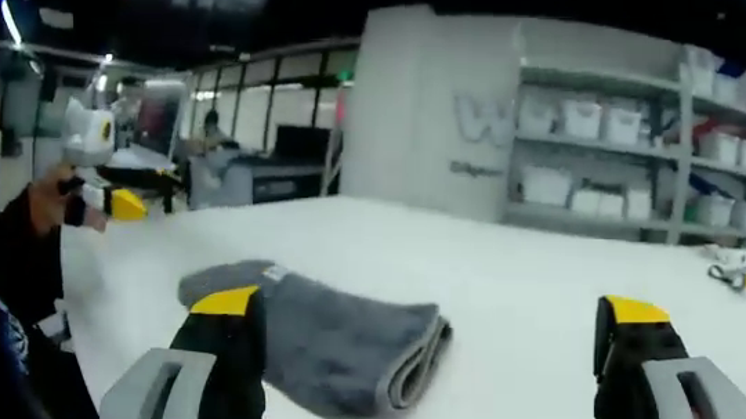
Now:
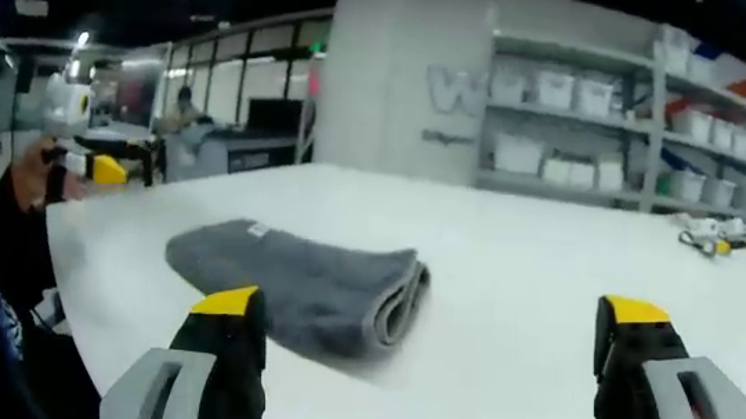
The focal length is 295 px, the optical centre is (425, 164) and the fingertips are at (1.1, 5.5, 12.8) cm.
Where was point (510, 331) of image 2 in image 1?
[531, 390]
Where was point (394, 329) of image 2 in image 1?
[409, 393]
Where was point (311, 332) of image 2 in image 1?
[324, 393]
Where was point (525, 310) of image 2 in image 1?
[548, 366]
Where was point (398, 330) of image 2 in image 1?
[413, 393]
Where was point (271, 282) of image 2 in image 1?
[284, 331]
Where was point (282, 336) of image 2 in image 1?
[293, 392]
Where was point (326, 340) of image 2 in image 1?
[339, 402]
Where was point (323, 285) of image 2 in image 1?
[340, 340]
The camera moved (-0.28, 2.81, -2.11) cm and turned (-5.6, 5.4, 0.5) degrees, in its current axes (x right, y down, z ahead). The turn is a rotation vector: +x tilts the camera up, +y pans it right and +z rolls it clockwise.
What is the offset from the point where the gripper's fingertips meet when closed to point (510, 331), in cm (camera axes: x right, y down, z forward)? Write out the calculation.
Match in image 1: (531, 390)
Lens distortion: too large to triangulate
Depth ~ 28.0 cm
Right of the camera ~ 9.5 cm
Down from the camera ~ 18.6 cm
Offset = (right, down, depth) - fingertips = (9.5, 18.6, 28.0) - (1.1, 5.5, 12.8) = (8.4, 13.1, 15.2) cm
If I closed now, would that point be between the fingertips? no
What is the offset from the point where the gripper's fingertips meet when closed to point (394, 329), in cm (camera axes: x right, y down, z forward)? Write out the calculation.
Match in image 1: (409, 393)
Lens distortion: too large to triangulate
Depth ~ 24.6 cm
Right of the camera ~ -2.9 cm
Down from the camera ~ 15.7 cm
Offset = (right, down, depth) - fingertips = (-2.9, 15.7, 24.6) - (1.1, 5.5, 12.8) = (-4.0, 10.2, 11.8) cm
If I closed now, would that point be between the fingertips? no
